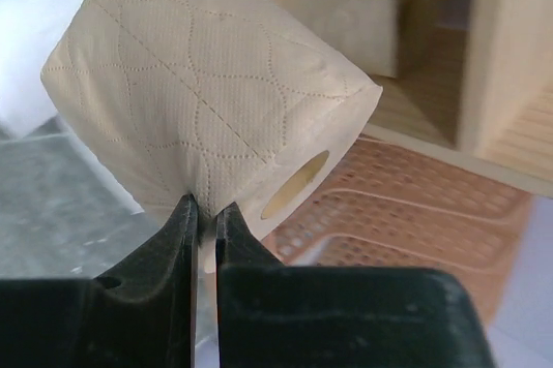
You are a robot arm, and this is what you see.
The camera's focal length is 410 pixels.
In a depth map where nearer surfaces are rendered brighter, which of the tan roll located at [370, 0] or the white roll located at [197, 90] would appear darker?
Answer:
the tan roll
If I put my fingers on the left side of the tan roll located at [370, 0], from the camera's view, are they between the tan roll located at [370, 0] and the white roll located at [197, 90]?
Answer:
yes
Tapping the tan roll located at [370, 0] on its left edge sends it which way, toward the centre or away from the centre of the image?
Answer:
away from the centre
